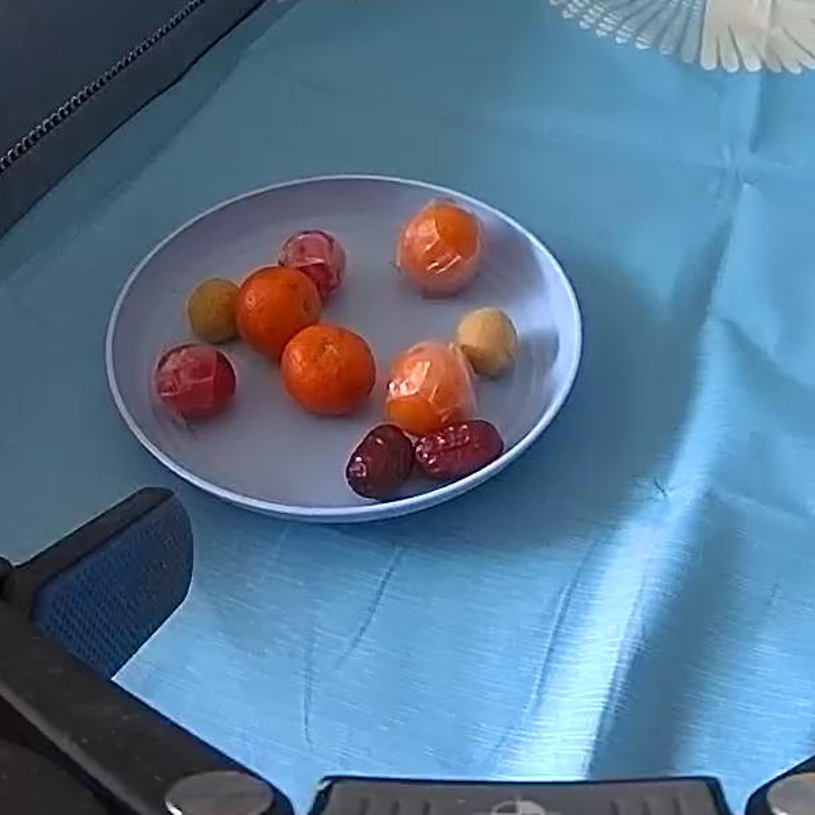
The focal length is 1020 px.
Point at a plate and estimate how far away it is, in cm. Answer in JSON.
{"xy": [276, 460], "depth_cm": 38.7}
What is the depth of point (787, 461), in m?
0.40
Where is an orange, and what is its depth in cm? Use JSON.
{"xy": [329, 369], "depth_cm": 39.6}
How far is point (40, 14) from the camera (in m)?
0.48
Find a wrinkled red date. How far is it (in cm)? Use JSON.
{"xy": [459, 448], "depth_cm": 37.6}
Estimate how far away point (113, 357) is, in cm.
39.0
